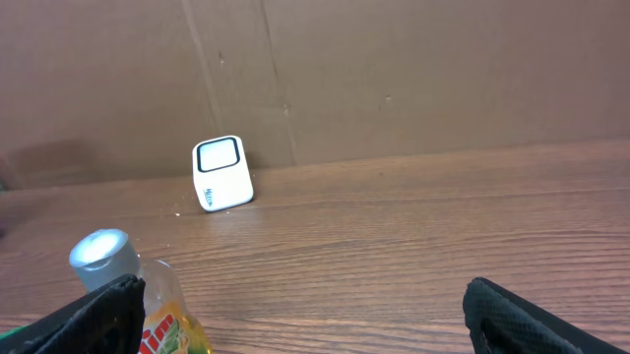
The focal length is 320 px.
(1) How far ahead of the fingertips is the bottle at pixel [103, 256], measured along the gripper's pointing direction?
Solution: Roughly 0.071 meters.
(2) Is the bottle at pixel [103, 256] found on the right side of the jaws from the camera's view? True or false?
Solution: False.
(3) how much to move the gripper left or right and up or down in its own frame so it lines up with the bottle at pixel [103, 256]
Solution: Left: 0.118 meters / down: 0.044 meters.
